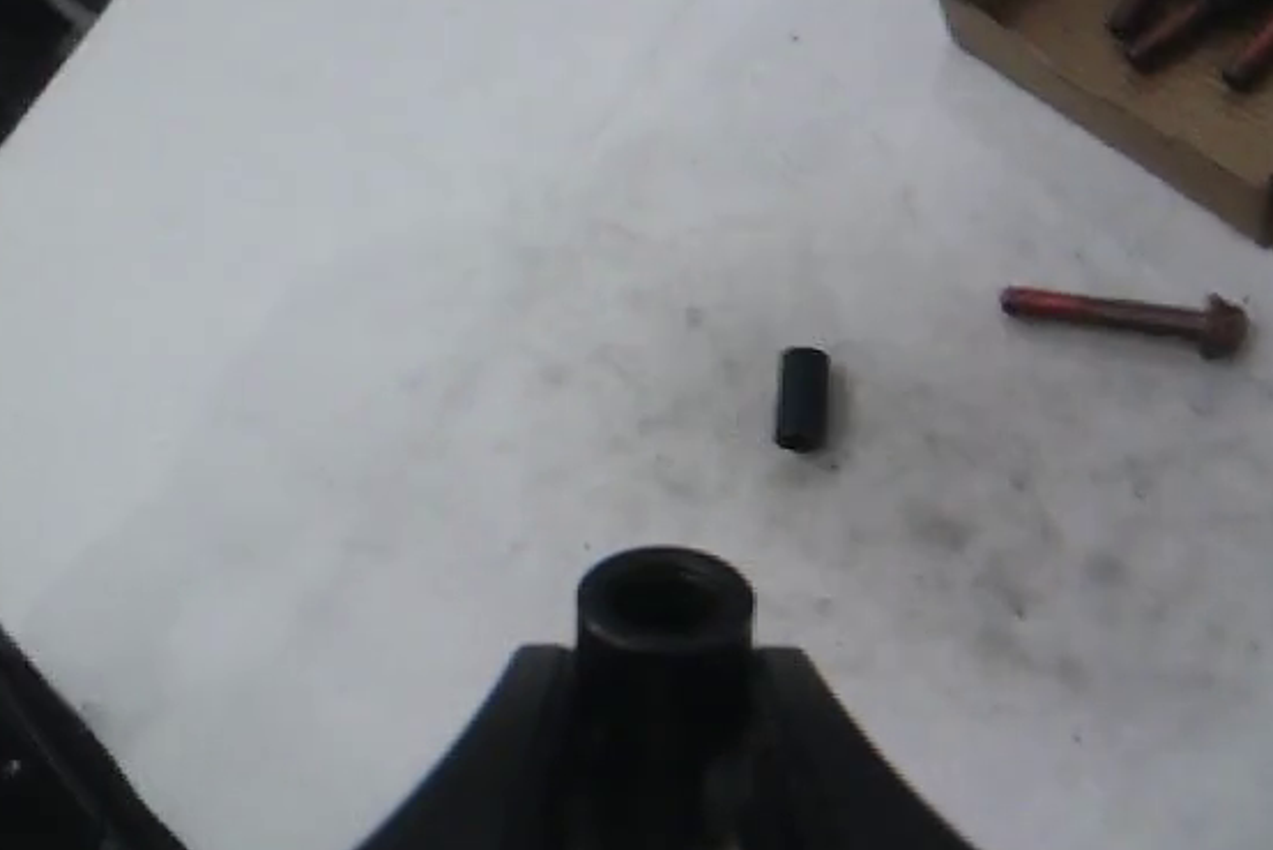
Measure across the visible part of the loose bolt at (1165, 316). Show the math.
Actual span ≈ 7.1 cm
Opposite edges: (1018, 286), (1246, 333)
Apparent span = √((1246 − 1018)² + (333 − 286)²) = 233 px
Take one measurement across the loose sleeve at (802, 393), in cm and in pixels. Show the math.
Actual span ≈ 3.8 cm
Opposite edges: (799, 452), (805, 347)
Apparent span = √((805 − 799)² + (452 − 347)²) = 105 px
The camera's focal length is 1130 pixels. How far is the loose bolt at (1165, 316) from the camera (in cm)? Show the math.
Depth = focal length × actual span ÷ apparent span = 1130 × 7.1 ÷ 233 = 34.4 cm
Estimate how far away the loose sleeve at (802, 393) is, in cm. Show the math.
Depth = focal length × actual span ÷ apparent span = 1130 × 3.8 ÷ 105 = 40.9 cm
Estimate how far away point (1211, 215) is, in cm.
37.8
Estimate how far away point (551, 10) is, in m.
0.55
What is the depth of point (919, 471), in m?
0.39
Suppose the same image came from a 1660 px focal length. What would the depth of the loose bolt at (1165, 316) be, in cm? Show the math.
Depth = focal length × actual span ÷ apparent span = 1660 × 7.1 ÷ 233 = 50.6 cm
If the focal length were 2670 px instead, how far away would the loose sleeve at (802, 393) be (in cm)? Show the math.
Depth = focal length × actual span ÷ apparent span = 2670 × 3.8 ÷ 105 = 96.6 cm
